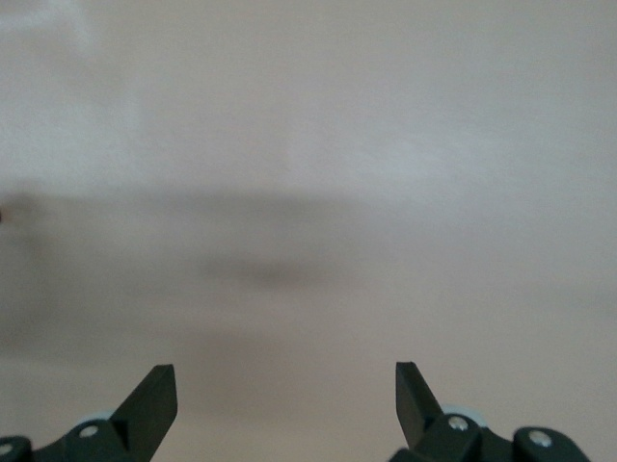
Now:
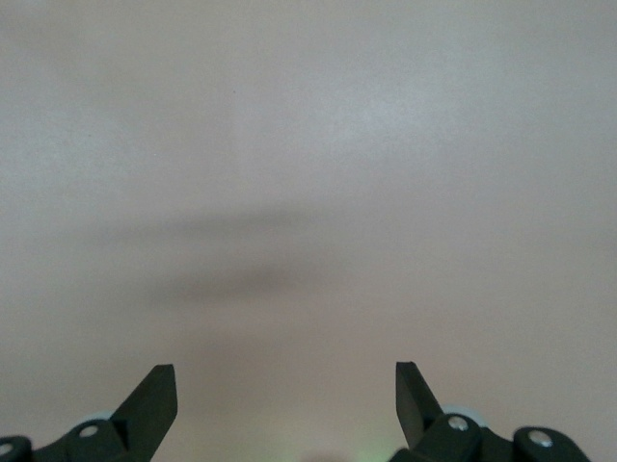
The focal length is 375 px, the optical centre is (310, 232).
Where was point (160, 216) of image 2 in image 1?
[175, 290]
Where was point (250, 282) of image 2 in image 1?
[262, 382]
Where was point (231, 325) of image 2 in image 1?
[233, 425]
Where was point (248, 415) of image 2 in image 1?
out of view
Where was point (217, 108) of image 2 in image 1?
[260, 184]
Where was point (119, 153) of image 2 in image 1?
[142, 214]
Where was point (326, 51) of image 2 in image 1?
[398, 142]
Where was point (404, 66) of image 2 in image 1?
[488, 174]
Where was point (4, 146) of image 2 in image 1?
[22, 185]
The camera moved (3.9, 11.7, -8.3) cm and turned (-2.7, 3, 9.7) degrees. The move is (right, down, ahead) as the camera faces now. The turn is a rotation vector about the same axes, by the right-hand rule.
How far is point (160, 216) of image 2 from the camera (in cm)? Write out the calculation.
Match in image 1: (175, 290)
Lens distortion: small
Corrected for the turn = (175, 290) rotated by (2.7, -3, -9.7) degrees = (164, 297)
Shift in y = 297 - 216 = 81 px
Pixels from centre = 297 - 232 = 65 px
Depth = (focal length · move down - pixels from centre · move ahead) / shift = (375 · 11.7 - 65 · (-8.3)) / 81 = (4387.5 - (-539.5)) / 81 = 4927 / 81 = 60.8 cm
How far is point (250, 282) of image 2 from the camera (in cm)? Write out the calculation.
Match in image 1: (262, 382)
Lens distortion: small
Corrected for the turn = (262, 382) rotated by (2.7, -3, -9.7) degrees = (267, 370)
Shift in y = 370 - 282 = 88 px
Pixels from centre = 370 - 232 = 138 px
Depth = (focal length · move down - pixels from centre · move ahead) / shift = (375 · 11.7 - 138 · (-8.3)) / 88 = (4387.5 - (-1145.4)) / 88 = 5532.9 / 88 = 62.9 cm
